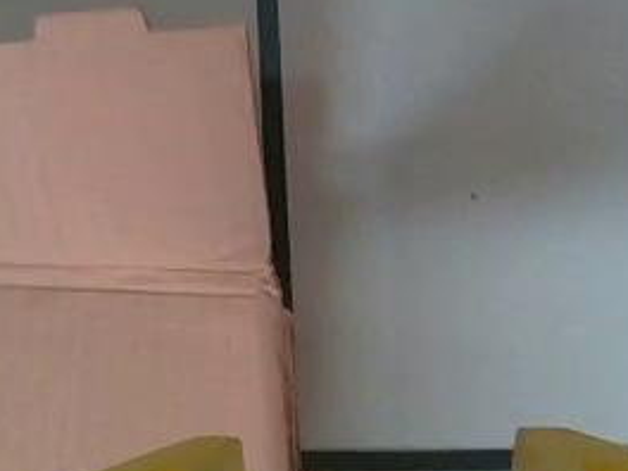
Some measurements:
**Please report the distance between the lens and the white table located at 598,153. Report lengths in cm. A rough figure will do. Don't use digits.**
fifteen centimetres

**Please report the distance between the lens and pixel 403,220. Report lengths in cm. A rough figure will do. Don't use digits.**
sixteen centimetres

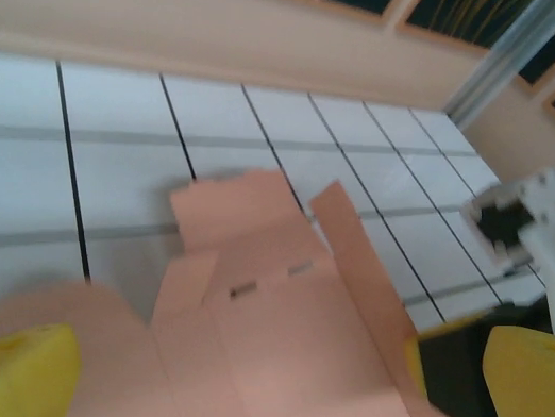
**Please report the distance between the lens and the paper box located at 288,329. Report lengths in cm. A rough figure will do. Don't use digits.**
twenty-eight centimetres

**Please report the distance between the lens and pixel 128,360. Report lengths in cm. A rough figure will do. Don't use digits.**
twenty-five centimetres

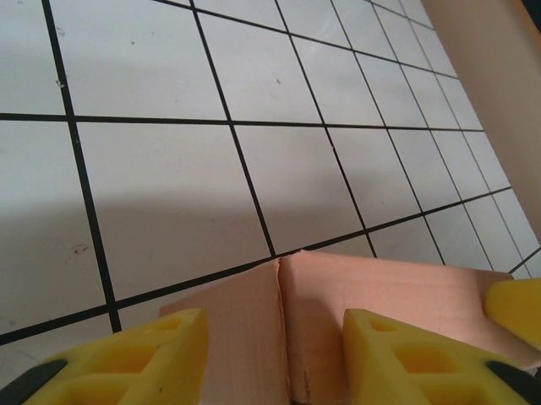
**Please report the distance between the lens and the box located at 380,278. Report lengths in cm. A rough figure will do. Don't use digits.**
eleven centimetres

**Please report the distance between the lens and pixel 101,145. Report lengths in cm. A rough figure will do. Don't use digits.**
eighteen centimetres

